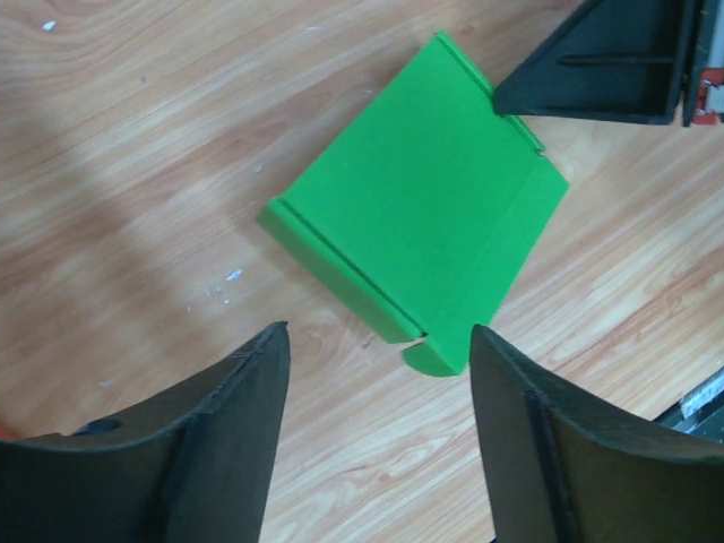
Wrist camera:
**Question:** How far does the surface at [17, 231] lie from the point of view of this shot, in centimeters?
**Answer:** 22.7 centimeters

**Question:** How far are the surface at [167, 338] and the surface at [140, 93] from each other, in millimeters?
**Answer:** 117 millimeters

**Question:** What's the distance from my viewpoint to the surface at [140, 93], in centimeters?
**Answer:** 23.2 centimeters

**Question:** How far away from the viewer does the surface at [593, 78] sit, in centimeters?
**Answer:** 20.7 centimeters

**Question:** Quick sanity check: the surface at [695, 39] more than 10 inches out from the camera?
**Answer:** no

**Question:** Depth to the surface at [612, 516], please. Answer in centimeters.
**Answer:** 5.7 centimeters

